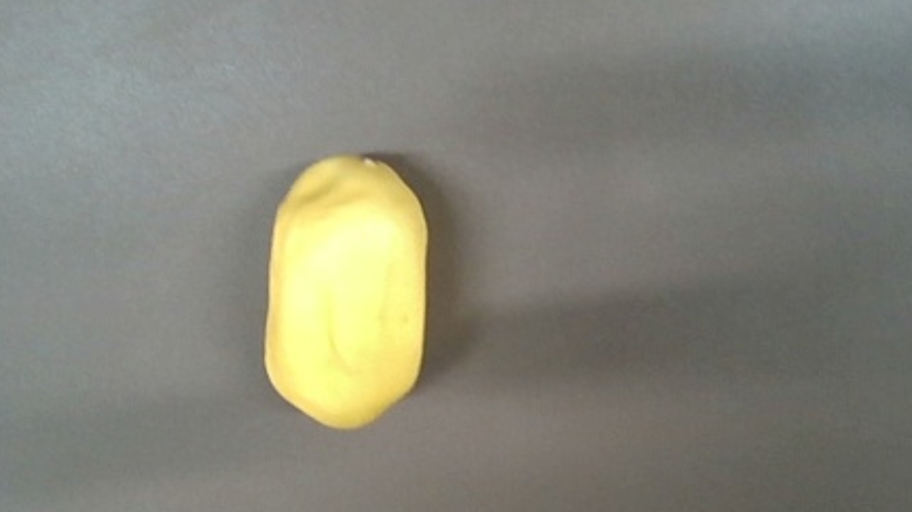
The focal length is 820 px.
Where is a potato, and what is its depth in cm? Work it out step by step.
Pixel: (348, 293)
Endpoints: (343, 428), (350, 155)
Apparent size = sqrt((350 - 343)^2 + (428 - 155)^2) = 273 px
True size ≈ 8.8 cm
Depth = focal length * true size / apparent size = 820 * 8.8 / 273 = 26.4 cm
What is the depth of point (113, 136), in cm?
28.1
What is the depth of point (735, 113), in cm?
27.8
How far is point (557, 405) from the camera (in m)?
0.303
